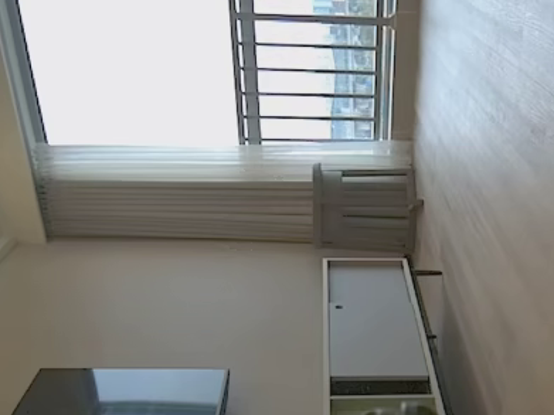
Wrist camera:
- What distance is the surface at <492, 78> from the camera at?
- approximately 210.9 cm
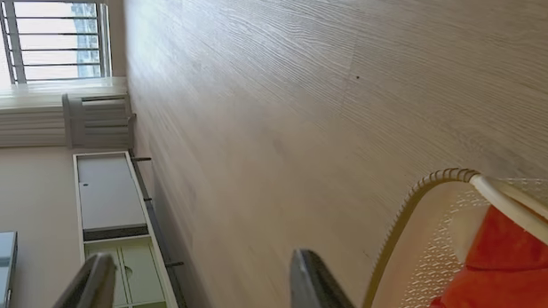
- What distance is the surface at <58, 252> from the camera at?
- approximately 234.3 cm
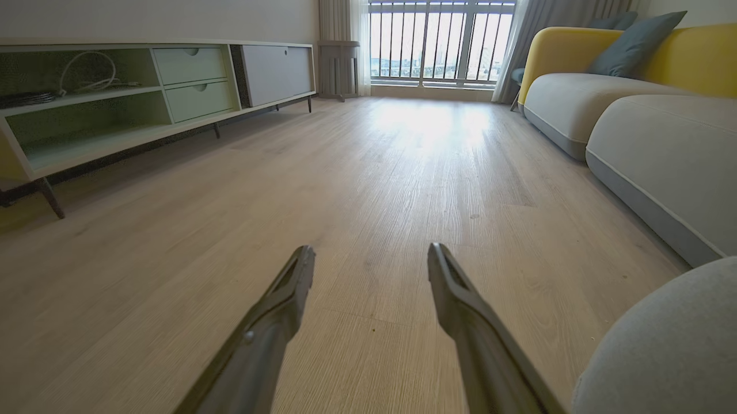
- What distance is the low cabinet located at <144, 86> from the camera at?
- approximately 113.4 cm
